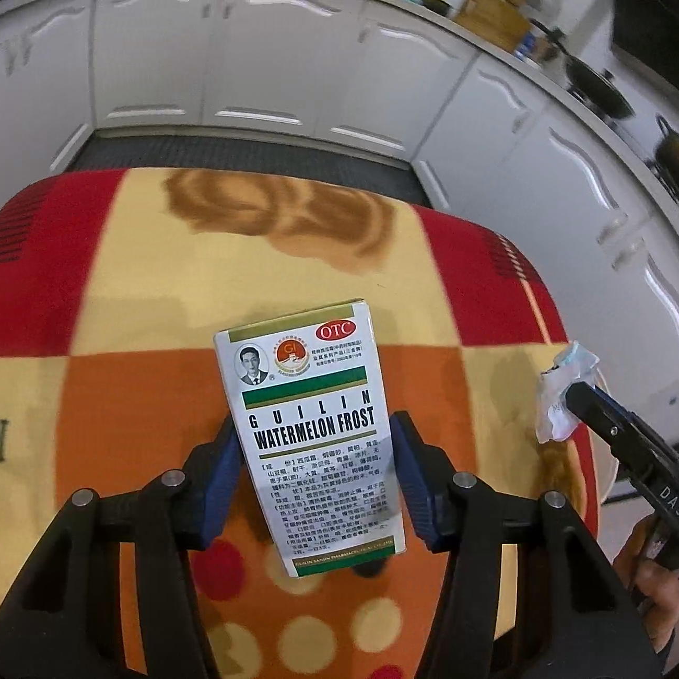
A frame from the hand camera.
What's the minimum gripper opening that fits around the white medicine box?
Something like 5.2 cm.
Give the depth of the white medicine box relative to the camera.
Approximately 10.5 cm.
